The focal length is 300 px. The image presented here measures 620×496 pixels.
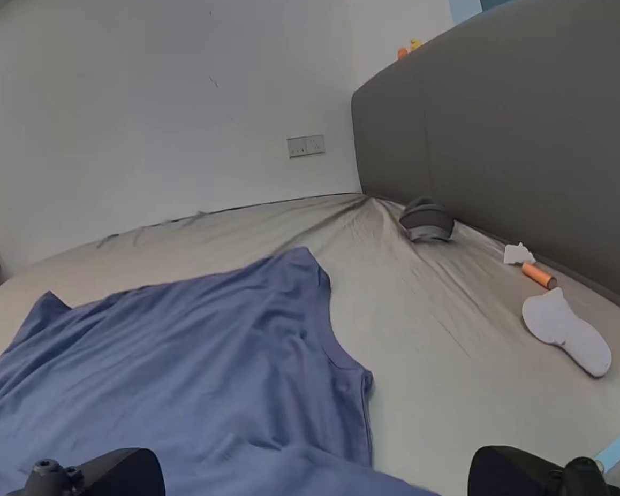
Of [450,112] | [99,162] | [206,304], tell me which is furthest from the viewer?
[99,162]

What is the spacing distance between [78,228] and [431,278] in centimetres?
171.2

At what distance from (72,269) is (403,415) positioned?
1183mm

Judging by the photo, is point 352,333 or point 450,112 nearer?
point 352,333

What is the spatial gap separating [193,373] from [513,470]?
0.971ft

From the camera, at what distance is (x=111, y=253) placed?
997 mm

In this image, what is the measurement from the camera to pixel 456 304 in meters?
0.353

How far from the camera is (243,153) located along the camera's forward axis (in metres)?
1.424

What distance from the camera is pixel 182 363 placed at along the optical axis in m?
0.298

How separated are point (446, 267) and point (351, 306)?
0.637 ft

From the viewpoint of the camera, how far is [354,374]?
0.237m

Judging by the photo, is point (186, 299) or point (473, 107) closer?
point (186, 299)

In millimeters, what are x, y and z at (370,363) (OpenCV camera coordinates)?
(59, 109, 271)

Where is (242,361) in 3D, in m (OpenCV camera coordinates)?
(-0.069, 0.113, 0.285)

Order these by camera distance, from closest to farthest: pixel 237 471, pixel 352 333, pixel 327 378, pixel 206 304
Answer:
pixel 237 471, pixel 327 378, pixel 352 333, pixel 206 304

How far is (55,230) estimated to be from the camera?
1.328m

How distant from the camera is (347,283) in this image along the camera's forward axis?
45.6 cm

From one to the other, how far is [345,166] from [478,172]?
0.962 metres

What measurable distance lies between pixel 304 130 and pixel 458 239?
3.475 feet

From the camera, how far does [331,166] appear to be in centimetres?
149.8

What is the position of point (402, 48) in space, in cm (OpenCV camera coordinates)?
(29.2, -67.7, 86.0)

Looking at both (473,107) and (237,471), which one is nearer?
(237,471)

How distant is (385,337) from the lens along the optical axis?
1.013ft
